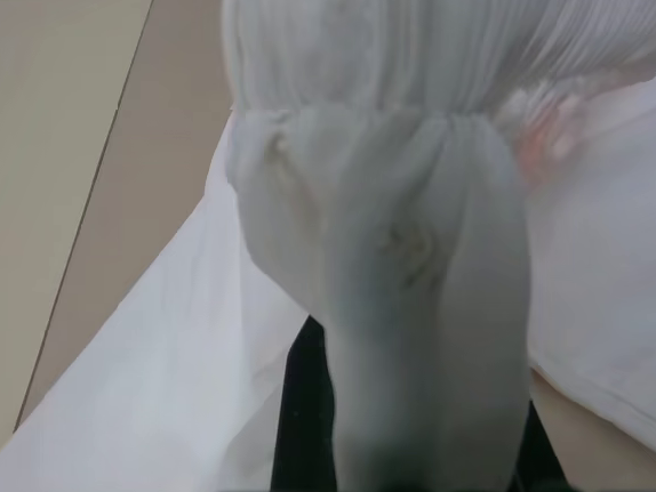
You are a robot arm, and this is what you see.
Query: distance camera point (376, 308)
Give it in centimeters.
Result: 6.7
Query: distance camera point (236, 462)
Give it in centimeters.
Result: 16.5
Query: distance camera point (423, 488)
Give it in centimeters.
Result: 6.3
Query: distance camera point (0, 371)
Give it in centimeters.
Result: 24.2
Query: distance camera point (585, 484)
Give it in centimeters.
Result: 15.3
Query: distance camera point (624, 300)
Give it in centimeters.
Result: 16.8
